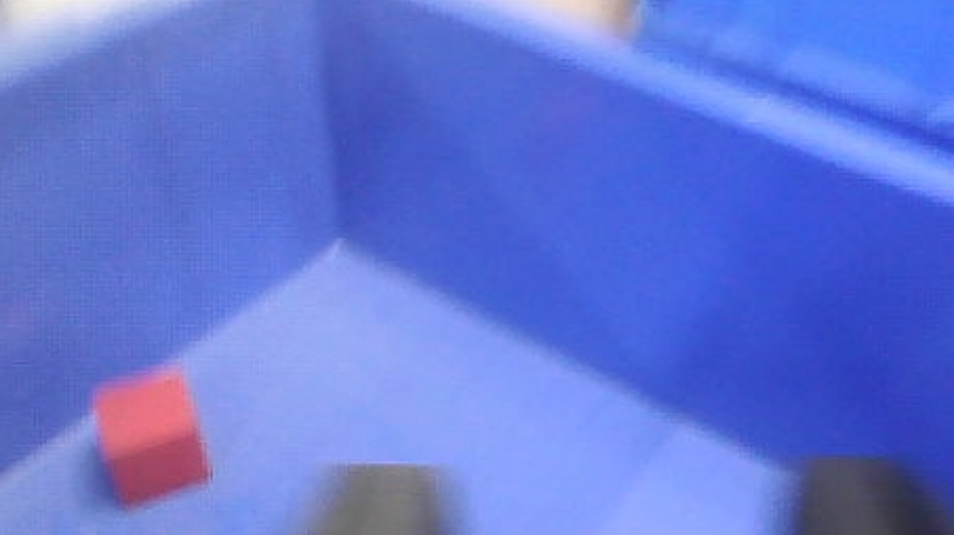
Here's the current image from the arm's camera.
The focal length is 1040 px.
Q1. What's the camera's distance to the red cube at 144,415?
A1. I'd say 435 mm.

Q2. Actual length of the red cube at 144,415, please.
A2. 50 mm.

